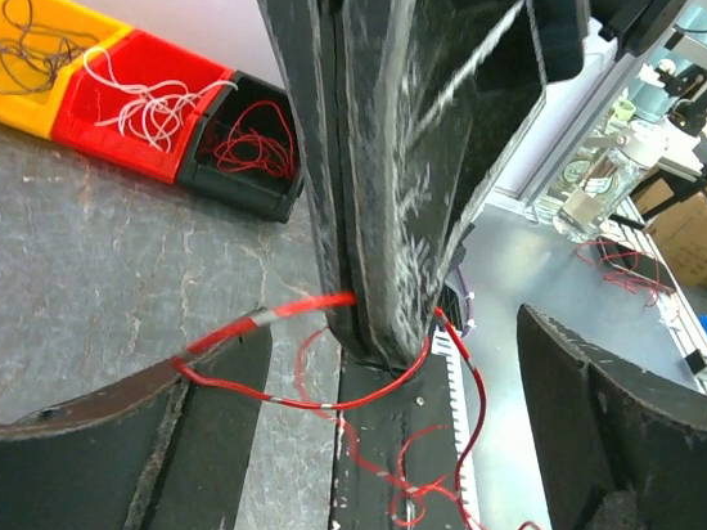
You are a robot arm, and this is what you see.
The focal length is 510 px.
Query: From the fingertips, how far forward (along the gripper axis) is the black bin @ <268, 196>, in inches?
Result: 12.4
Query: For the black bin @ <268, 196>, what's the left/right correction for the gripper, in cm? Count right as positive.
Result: -13.6
